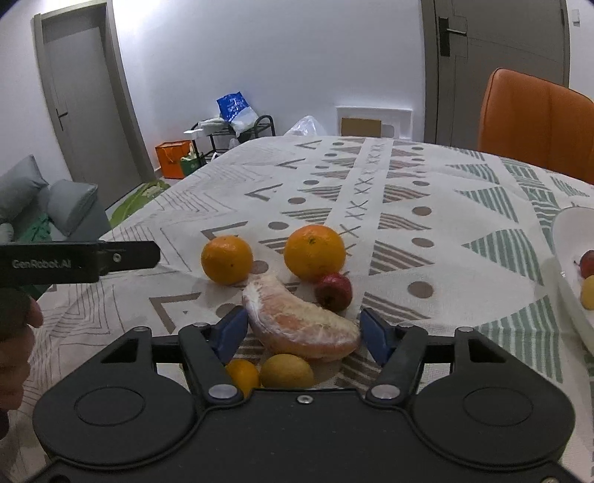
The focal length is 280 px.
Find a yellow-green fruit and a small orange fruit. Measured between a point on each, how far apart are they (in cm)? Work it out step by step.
Yellow-green fruit: pixel (283, 371), depth ≈ 12.2 cm
Small orange fruit: pixel (314, 250), depth ≈ 18.0 cm
Gap across the image ≈ 5.9 cm
Depth gap = 18.0 − 12.2 = 5.8 cm
Straight-line distance = √(gap across the image² + depth gap²) = √(5.9² + 5.8²) = 8.3 cm
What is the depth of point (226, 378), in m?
0.06
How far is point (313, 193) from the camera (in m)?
0.29
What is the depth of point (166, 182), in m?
2.31
